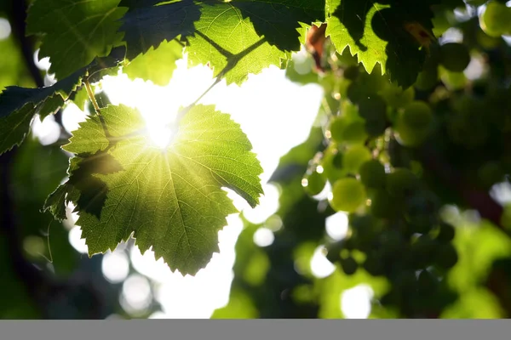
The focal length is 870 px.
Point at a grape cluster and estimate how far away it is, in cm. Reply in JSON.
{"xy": [387, 189], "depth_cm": 43.7}
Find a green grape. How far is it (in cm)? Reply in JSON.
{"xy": [414, 123], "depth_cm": 42.8}
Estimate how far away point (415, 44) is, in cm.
34.4
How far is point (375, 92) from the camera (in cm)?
42.8
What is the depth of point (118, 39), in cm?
31.4
